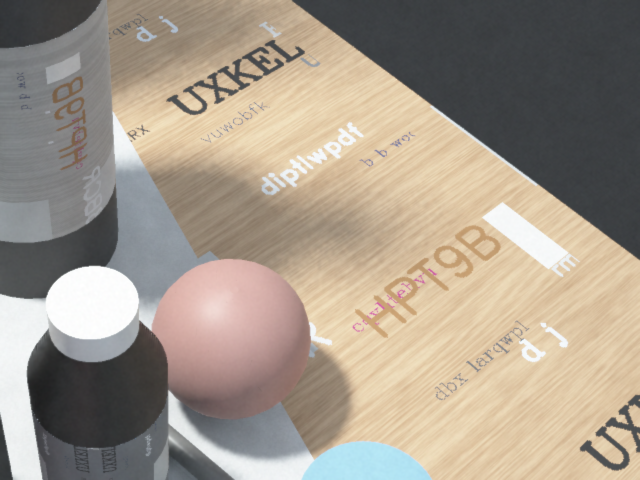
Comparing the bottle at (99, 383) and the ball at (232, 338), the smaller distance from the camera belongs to the bottle.
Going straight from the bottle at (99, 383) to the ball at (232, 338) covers 8.2 centimeters.
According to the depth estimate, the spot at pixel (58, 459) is 44.7 centimeters from the camera.
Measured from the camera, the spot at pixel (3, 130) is 48.4 centimeters away.
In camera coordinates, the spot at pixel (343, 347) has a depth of 56.9 centimeters.
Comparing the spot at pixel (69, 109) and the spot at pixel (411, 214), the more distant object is the spot at pixel (411, 214).
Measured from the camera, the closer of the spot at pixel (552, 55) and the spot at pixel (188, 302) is the spot at pixel (188, 302).
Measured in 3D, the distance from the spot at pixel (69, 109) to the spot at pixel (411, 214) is 20.1 centimeters.
